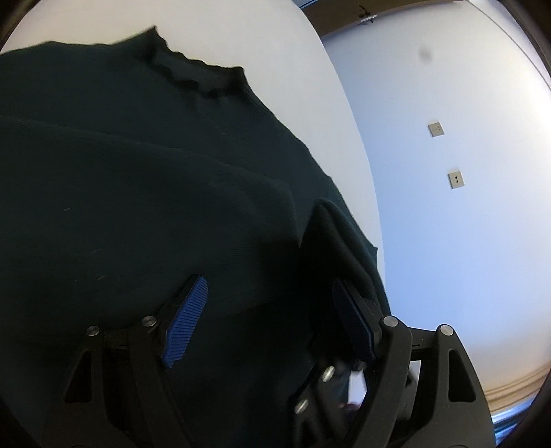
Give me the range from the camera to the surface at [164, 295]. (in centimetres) roughly 9.7 cm
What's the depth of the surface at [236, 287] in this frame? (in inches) roughly 5.5 in
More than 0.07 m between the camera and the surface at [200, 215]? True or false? true
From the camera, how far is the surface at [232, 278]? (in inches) roughly 5.5 in
